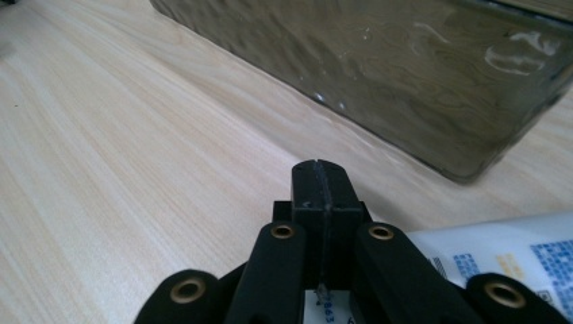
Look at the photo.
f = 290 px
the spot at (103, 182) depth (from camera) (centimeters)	15.8
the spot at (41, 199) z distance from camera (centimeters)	16.0
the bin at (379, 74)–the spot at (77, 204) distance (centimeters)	16.1
